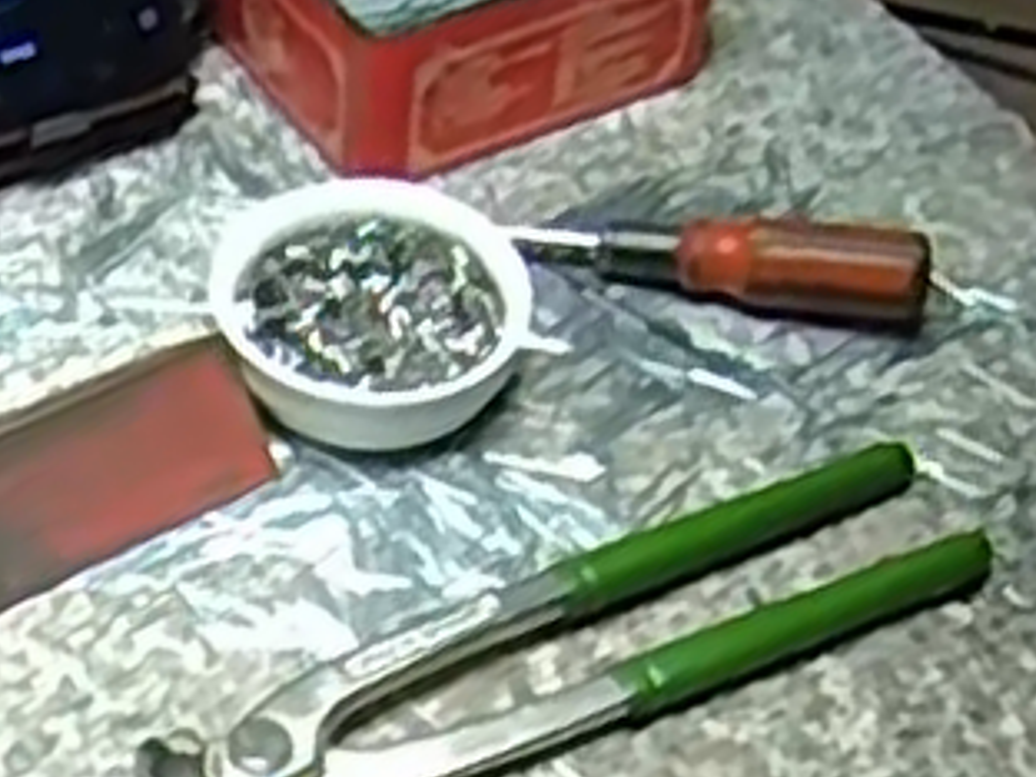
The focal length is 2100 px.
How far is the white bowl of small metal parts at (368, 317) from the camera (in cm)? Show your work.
Edges: (209, 317), (532, 317)
True span ≈ 7.6 cm
Span in pixels = 532 − 209 = 323 px
Depth = focal length × true span ÷ span in pixels = 2100 × 7.6 ÷ 323 = 49.4 cm
